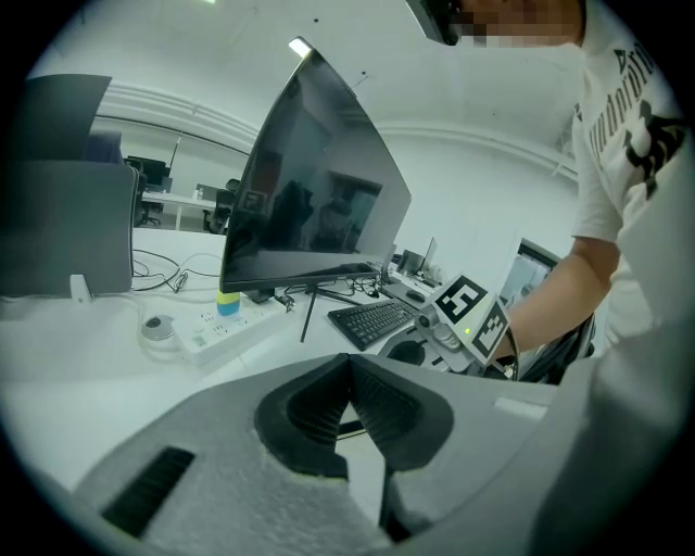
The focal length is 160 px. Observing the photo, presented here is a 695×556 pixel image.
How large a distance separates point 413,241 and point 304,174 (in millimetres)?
2416

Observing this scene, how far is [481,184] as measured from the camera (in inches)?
69.66

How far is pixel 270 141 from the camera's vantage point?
15.4cm

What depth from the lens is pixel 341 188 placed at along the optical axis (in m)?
0.291

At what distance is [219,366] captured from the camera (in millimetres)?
194

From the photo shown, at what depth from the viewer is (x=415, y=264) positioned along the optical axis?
1687mm

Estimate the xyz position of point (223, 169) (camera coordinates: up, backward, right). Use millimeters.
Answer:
(1936, -2275, -2299)

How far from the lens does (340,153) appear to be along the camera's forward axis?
0.245 m

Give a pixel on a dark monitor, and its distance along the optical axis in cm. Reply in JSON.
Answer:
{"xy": [315, 185], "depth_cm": 24.2}

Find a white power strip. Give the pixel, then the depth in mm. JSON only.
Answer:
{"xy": [217, 325], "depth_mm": 229}

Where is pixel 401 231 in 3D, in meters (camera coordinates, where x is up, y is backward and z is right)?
(0.674, -2.453, 0.832)

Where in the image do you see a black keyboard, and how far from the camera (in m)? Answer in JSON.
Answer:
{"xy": [375, 320], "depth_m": 0.484}

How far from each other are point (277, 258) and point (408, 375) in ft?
0.806

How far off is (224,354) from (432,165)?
3049mm

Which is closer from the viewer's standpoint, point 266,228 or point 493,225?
point 266,228

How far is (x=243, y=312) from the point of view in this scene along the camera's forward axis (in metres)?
0.289

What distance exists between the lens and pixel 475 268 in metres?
1.915

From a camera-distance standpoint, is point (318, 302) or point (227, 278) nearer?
point (227, 278)

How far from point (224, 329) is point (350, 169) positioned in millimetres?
366

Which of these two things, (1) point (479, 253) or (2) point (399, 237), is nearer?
(1) point (479, 253)
